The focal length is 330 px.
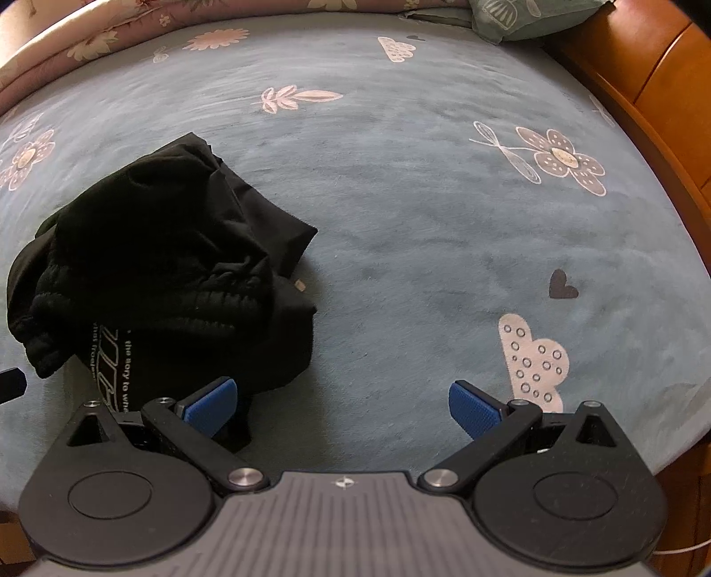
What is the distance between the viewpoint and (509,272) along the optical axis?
0.941 feet

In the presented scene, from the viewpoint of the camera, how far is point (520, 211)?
0.321m

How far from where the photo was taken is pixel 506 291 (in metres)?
0.279

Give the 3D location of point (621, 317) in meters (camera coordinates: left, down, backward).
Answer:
(-0.309, 0.015, -0.272)

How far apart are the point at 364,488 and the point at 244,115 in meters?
0.448

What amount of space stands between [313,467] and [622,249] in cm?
44.0

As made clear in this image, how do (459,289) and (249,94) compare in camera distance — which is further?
(249,94)

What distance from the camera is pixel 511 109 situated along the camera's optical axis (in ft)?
1.396

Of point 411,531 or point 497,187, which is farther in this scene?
point 497,187

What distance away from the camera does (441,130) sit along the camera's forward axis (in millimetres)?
374

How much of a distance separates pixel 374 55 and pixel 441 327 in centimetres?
51.2

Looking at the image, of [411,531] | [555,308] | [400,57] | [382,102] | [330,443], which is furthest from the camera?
[400,57]

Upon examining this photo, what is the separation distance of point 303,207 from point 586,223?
345 mm

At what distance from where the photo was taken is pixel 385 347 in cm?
25.3

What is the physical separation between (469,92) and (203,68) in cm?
46.8

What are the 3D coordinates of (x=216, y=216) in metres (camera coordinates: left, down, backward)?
(0.084, -0.057, -0.199)

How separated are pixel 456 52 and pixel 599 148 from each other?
0.354 m

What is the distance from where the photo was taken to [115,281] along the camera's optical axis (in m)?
0.160

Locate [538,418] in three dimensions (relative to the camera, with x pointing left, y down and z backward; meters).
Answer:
(-0.056, 0.033, -0.079)

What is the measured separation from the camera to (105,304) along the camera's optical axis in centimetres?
16.0

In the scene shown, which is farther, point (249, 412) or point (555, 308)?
point (555, 308)

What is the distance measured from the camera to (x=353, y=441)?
0.727ft

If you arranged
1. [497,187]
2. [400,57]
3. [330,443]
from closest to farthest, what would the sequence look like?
[330,443] → [497,187] → [400,57]
